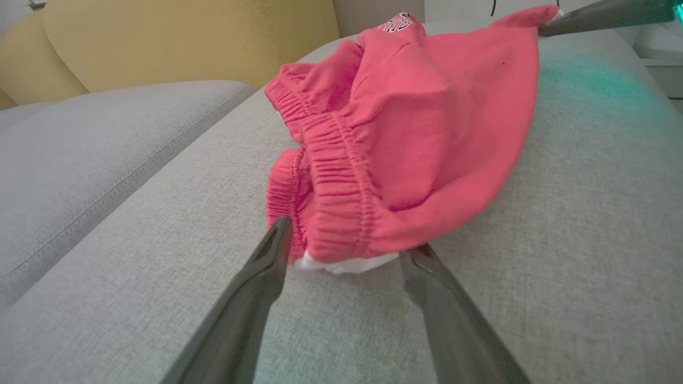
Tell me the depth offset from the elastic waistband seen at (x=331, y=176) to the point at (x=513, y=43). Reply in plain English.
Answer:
From the viewpoint, the point at (x=513, y=43) is farther than the elastic waistband seen at (x=331, y=176) by approximately 9 cm.
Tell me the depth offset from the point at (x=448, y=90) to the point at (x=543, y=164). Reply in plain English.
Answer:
From the viewpoint, the point at (x=543, y=164) is farther than the point at (x=448, y=90) by approximately 4 cm.
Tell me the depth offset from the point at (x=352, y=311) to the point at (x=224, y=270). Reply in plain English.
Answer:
From the viewpoint, the point at (x=224, y=270) is farther than the point at (x=352, y=311) by approximately 3 cm.
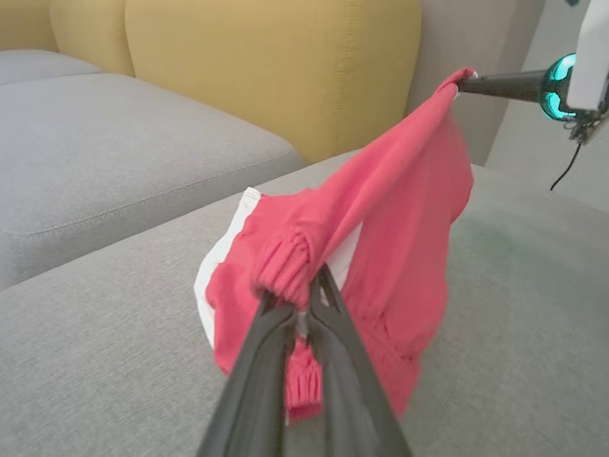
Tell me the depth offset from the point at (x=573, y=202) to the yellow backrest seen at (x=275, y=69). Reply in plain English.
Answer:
From the viewpoint, the yellow backrest seen at (x=275, y=69) is farther than the point at (x=573, y=202) by approximately 28 cm.
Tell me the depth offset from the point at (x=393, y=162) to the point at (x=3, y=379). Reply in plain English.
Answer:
From the viewpoint, the point at (x=3, y=379) is farther than the point at (x=393, y=162) by approximately 5 cm.
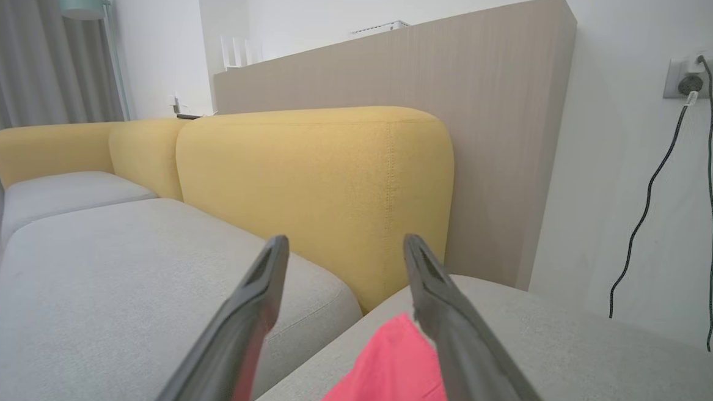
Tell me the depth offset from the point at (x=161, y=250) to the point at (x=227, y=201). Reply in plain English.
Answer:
From the viewpoint, the point at (x=227, y=201) is farther than the point at (x=161, y=250) by approximately 35 cm.
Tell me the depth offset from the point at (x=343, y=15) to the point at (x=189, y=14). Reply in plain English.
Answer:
From the viewpoint, the point at (x=189, y=14) is farther than the point at (x=343, y=15) by approximately 25 cm.
